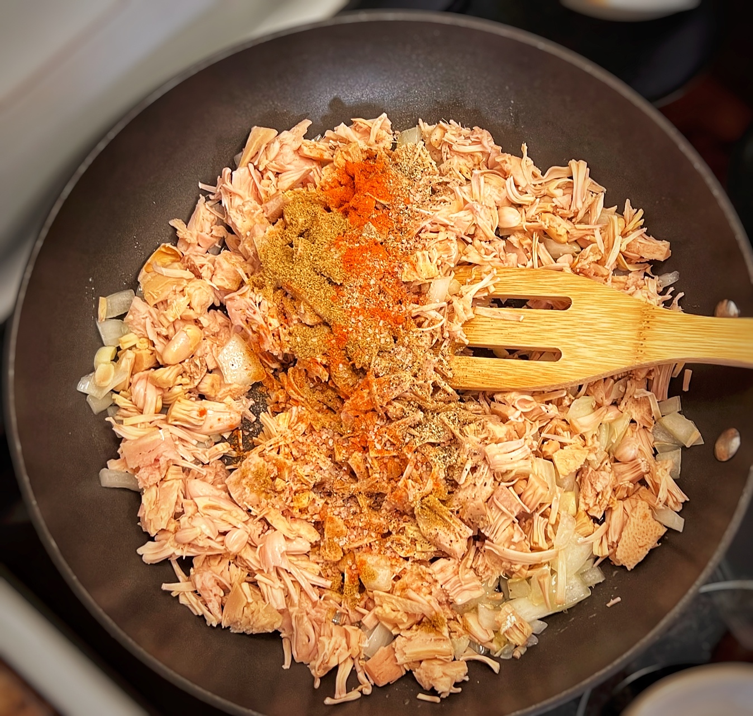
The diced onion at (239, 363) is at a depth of 16.7 in.
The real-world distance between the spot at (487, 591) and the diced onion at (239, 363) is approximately 5.9 in.
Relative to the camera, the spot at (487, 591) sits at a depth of 15.8 in.
